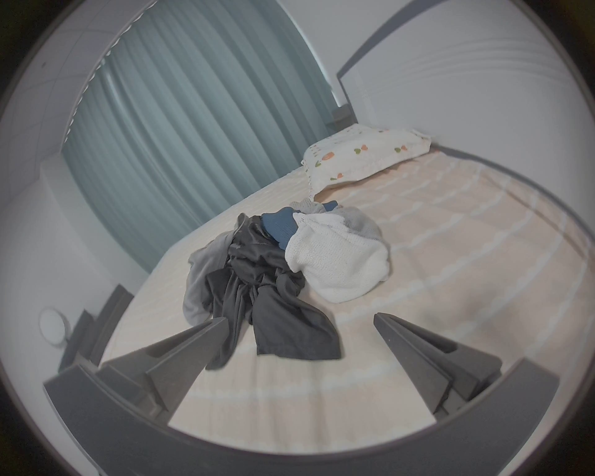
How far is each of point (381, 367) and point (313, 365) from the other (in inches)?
3.21

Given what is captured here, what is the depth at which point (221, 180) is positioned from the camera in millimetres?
1354

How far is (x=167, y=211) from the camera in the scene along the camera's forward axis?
58.23 inches

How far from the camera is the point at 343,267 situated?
21.1 centimetres

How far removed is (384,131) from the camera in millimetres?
440

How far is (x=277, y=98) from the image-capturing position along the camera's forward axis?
3.321 ft

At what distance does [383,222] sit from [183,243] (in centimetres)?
141.3

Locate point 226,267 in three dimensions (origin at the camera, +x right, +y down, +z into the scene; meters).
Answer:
(-0.171, 0.071, 0.367)

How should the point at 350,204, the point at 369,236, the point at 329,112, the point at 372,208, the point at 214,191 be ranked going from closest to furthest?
the point at 369,236, the point at 372,208, the point at 350,204, the point at 329,112, the point at 214,191

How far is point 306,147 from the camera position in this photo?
4.186 ft

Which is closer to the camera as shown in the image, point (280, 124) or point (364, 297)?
point (364, 297)

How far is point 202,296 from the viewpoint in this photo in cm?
33.0

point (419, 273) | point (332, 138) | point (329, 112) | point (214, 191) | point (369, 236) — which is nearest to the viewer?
point (419, 273)

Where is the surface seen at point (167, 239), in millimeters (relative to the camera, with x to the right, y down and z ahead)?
(-1643, 9, 1687)

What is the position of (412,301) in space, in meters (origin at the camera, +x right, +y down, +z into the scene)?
(0.144, 0.079, 0.167)

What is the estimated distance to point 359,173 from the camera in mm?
441

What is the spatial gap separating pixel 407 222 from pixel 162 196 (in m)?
2.027

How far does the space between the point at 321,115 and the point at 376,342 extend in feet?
4.959

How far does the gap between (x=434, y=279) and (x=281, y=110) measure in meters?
1.442

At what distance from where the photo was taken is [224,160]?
1251 mm

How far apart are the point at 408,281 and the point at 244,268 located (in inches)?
10.54

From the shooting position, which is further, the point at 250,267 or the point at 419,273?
the point at 250,267

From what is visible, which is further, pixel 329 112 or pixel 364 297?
pixel 329 112
